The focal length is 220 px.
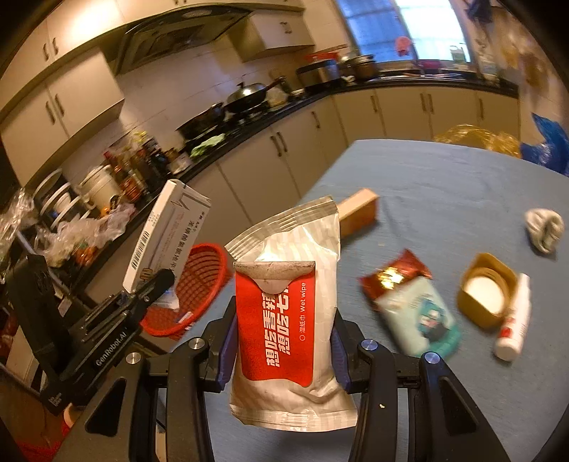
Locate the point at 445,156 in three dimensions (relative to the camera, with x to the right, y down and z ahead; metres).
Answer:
(0.352, -0.189, 0.336)

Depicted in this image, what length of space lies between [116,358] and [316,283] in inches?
5.47

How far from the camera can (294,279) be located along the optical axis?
3.89 inches

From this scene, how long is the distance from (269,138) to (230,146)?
0.255 meters

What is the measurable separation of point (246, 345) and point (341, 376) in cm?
4.9

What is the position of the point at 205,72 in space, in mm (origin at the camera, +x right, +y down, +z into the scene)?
(-544, -1251, 1137)

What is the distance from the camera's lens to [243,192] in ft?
3.373

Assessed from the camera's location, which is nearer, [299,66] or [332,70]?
[332,70]

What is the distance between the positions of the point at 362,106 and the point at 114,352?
5.775 ft

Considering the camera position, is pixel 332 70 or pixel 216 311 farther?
pixel 332 70

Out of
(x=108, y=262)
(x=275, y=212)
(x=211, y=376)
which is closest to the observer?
(x=211, y=376)

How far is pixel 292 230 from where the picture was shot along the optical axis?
11.9cm

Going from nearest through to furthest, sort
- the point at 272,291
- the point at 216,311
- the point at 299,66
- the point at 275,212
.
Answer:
1. the point at 272,291
2. the point at 216,311
3. the point at 275,212
4. the point at 299,66

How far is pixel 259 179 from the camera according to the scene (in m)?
1.077

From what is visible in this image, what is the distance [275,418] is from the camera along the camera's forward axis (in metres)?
0.088

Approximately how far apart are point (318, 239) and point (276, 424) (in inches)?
4.09

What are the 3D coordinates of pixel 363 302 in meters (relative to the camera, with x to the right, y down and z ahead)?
(0.089, 0.062, 0.214)

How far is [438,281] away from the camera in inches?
7.46

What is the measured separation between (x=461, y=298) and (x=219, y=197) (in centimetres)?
94.0

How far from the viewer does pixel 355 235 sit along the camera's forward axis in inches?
11.30

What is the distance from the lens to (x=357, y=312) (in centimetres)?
20.9

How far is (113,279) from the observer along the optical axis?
64.9 cm

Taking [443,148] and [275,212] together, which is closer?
[443,148]
